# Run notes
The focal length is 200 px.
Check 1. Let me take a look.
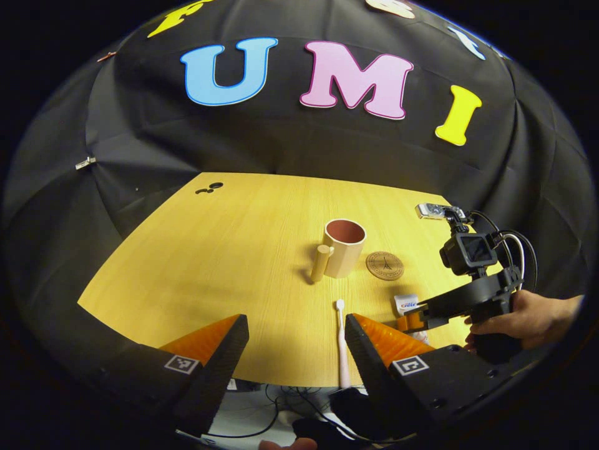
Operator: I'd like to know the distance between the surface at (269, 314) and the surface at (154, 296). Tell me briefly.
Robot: approx 22.4 centimeters
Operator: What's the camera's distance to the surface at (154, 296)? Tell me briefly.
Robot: About 27.8 centimeters.
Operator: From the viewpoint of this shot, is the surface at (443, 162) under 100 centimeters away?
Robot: yes
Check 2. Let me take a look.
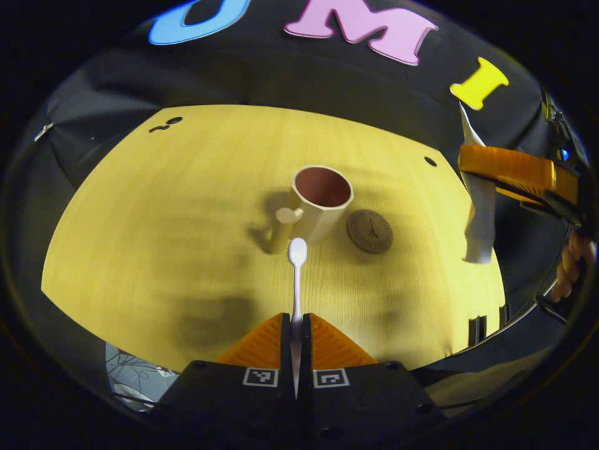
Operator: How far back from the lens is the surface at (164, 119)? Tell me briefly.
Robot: Approximately 44.9 centimeters.
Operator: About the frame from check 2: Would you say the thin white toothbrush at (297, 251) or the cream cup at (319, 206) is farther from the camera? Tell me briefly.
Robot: The cream cup.
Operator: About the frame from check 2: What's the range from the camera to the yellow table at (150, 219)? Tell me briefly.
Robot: Close to 26.9 centimeters.
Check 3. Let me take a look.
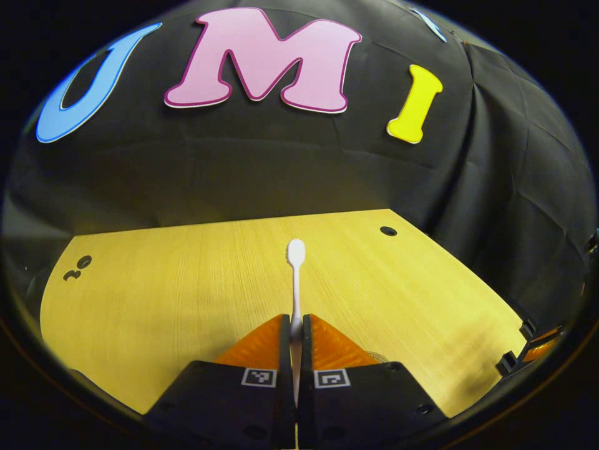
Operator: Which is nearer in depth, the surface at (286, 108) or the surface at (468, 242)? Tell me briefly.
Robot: the surface at (286, 108)
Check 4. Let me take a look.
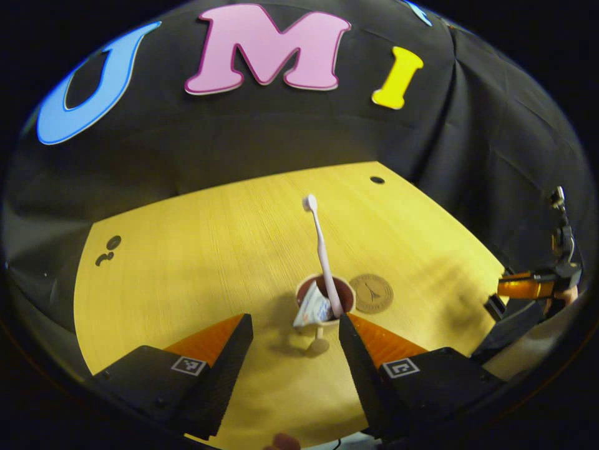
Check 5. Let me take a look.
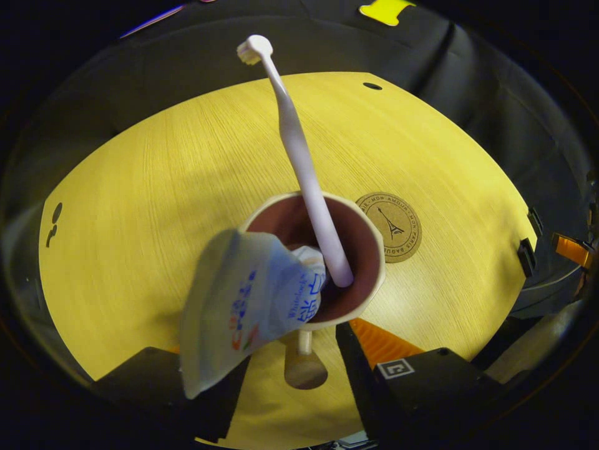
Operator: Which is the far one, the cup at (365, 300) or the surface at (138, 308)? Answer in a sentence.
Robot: My answer is the surface at (138, 308).
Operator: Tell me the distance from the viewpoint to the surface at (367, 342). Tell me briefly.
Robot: Roughly 9.5 centimeters.
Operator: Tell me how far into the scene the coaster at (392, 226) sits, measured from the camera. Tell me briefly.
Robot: About 21.6 centimeters from the camera.
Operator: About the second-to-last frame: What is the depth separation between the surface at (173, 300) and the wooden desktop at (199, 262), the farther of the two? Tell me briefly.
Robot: Roughly 7.2 centimeters farther from the camera.
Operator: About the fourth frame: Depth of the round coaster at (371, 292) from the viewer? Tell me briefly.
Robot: Around 33.2 centimeters.
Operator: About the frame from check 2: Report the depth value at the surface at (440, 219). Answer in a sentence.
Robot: The depth is 41.1 centimeters.
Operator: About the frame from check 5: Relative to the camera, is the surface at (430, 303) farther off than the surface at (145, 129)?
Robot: no
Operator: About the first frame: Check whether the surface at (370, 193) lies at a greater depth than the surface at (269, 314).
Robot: yes
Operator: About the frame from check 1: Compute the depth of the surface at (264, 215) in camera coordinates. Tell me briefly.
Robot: 53.1 centimeters.
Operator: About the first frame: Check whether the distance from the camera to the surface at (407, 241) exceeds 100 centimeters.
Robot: no
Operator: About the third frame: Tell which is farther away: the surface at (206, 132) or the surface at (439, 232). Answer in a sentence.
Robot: The surface at (439, 232) is more distant.
